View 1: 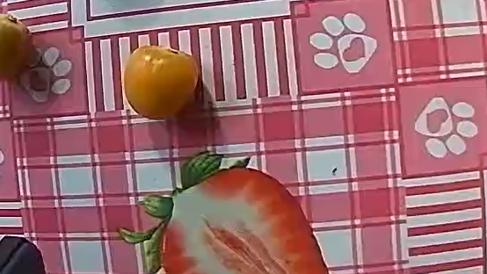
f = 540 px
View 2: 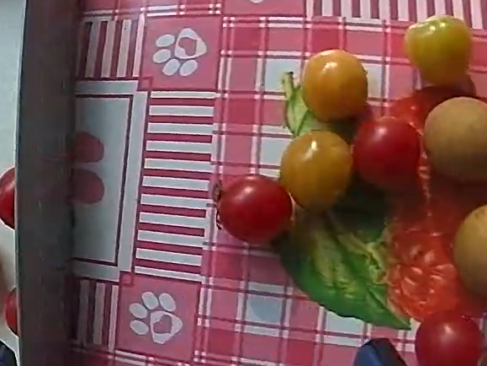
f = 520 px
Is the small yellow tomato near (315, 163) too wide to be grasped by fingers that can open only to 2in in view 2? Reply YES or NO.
NO
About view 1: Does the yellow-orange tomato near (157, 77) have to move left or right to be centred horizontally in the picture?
right
